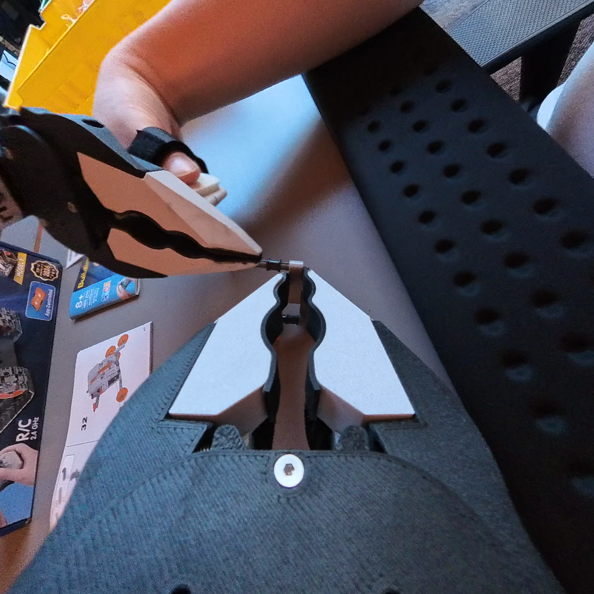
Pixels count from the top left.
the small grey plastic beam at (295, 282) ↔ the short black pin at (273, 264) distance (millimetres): 16
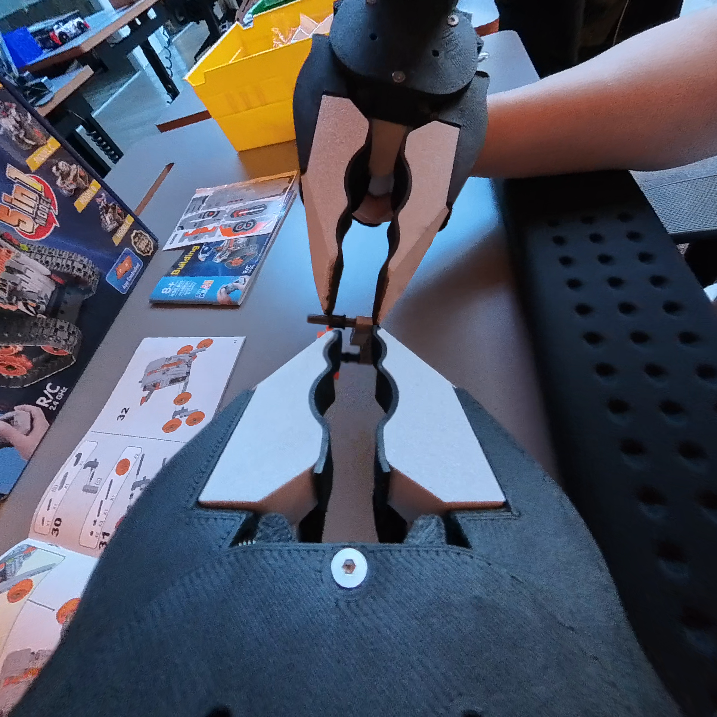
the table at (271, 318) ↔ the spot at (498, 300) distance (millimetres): 199
